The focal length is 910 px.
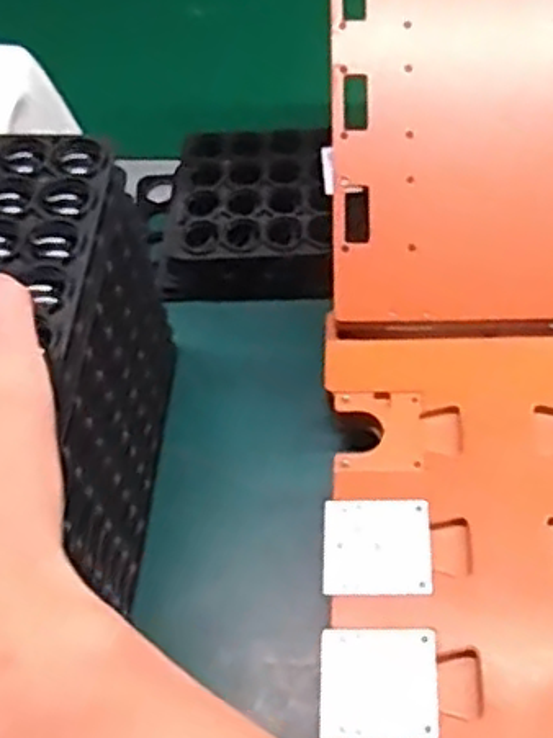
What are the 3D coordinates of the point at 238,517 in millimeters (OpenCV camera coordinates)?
(-19, 76, 468)

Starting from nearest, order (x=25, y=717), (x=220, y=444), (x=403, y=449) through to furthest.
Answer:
(x=25, y=717) < (x=403, y=449) < (x=220, y=444)

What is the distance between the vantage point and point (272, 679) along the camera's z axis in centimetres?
41.8

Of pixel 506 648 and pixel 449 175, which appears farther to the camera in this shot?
pixel 449 175

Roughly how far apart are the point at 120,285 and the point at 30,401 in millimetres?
156

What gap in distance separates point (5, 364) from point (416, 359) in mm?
242

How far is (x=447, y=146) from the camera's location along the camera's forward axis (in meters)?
0.466

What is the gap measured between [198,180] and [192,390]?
0.129m

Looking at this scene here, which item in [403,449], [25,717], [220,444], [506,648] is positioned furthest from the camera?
[220,444]

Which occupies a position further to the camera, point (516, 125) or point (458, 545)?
point (516, 125)

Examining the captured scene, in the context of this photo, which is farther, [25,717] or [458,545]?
[458,545]

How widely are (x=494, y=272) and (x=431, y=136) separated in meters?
0.079

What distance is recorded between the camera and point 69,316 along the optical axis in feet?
1.138

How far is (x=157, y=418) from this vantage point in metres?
0.484

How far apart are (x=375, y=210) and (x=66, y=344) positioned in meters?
0.194

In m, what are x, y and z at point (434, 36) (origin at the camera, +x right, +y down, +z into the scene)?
(0.083, -0.175, 0.471)

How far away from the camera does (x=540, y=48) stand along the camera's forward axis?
0.465m

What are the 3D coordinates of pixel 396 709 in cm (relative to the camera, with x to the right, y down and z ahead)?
(4.9, 13.9, 37.0)

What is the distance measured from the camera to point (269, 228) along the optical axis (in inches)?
20.43

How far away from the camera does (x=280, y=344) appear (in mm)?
504

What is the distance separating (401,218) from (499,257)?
5.4cm

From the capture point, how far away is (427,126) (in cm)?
46.7

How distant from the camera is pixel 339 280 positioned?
0.463 m
